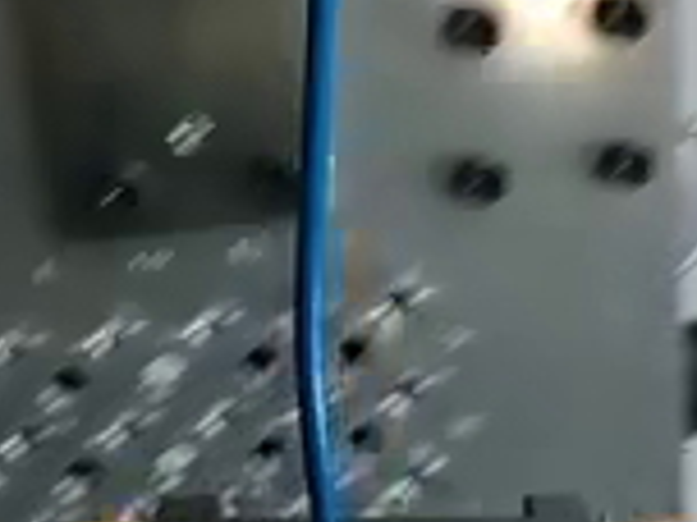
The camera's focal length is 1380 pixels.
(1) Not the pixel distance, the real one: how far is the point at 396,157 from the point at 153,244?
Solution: About 5.0 centimetres
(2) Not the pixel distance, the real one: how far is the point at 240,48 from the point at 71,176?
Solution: About 4.0 centimetres
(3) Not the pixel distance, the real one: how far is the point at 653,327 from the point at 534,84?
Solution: About 5.8 centimetres
